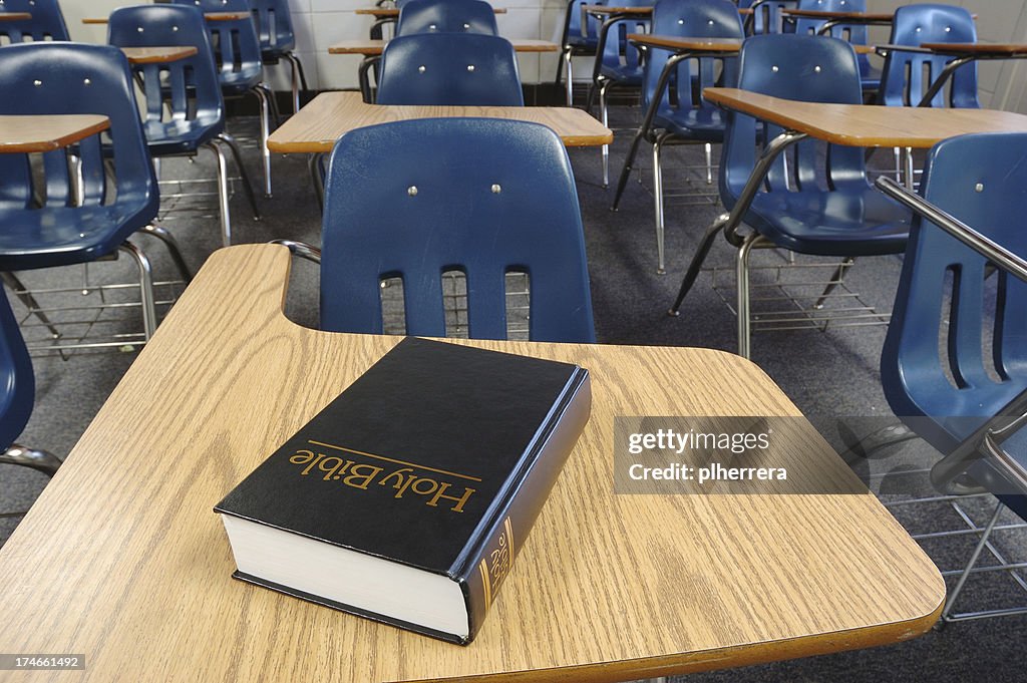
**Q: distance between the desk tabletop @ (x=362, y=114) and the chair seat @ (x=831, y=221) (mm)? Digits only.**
931

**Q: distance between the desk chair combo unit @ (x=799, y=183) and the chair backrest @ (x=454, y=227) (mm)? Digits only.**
1100

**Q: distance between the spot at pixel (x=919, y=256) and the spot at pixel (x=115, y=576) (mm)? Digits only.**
1011

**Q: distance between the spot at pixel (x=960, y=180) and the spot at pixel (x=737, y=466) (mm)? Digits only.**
708

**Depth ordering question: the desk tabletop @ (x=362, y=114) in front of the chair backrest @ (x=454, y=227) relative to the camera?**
no

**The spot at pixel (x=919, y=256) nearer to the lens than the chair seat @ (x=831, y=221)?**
yes

